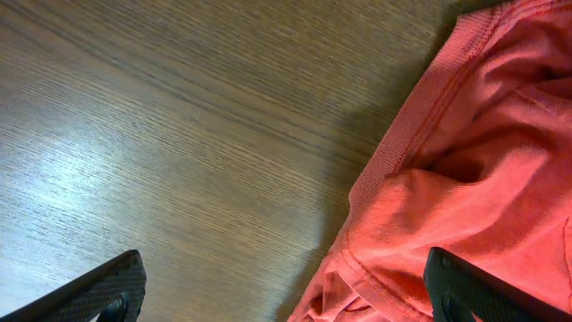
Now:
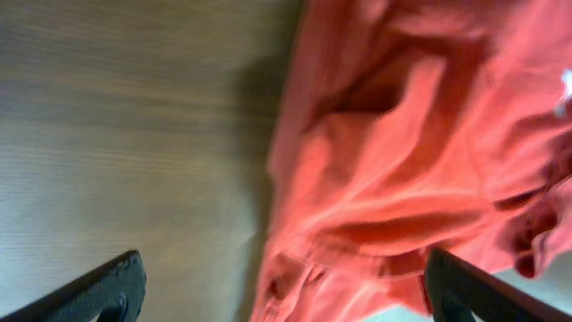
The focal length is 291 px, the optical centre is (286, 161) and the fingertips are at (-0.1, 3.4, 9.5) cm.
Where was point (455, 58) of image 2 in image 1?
[561, 155]
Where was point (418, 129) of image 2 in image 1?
[502, 209]
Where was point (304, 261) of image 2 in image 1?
[351, 288]
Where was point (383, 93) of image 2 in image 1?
[472, 166]
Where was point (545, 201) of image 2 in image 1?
out of view
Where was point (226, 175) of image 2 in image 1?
[312, 189]
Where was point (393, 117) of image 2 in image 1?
[476, 190]
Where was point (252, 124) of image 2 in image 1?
[348, 157]
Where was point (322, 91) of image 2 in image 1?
[415, 147]
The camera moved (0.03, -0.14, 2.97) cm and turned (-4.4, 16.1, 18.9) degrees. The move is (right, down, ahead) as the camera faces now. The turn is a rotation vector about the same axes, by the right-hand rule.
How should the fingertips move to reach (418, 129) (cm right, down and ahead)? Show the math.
Match in image 1: (502, 209)
Lens distortion: small, but there's too little parallax to triangulate reliably
Depth by eye: about 16.0 cm
Right of the camera = (x - centre x) * depth / focal length = (418 - 286) * 16.0 / 291 = 7.3 cm
Down from the camera = (y - centre y) * depth / focal length = (129 - 161) * 16.0 / 291 = -1.8 cm
From the fingertips = (right, down, depth) - fingertips = (7.3, -1.8, 16.0) - (-0.1, 3.4, 9.5) = (7.4, -5.2, 6.5) cm
Between the fingers? no
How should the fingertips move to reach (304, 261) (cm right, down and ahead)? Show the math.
Match in image 1: (351, 288)
Lens distortion: small
With the camera's turn undone = (351, 288) rotated by (4.4, -16.1, -18.9) degrees = (300, 245)
Shift in y = 245 - 261 = -16 px
Pixels from centre = 245 - 161 = 84 px
Depth = (focal length * move down - pixels from centre * move ahead) / shift = (291 * (-0.14) - 84 * 2.97) / (-16) = (-40.74 - 249.48) / (-16) = -290.22 / (-16) = 18.1 cm
Right of the camera = (x - centre x) * depth / focal length = (304 - 286) * 18.1 / 291 = 1.1 cm
Down from the camera = (y - centre y) * depth / focal length = (261 - 161) * 18.1 / 291 = 6.2 cm
From the fingertips = (right, down, depth) - fingertips = (1.1, 6.2, 18.1) - (-0.1, 3.4, 9.5) = (1.2, 2.8, 8.6) cm
Between the fingers? no
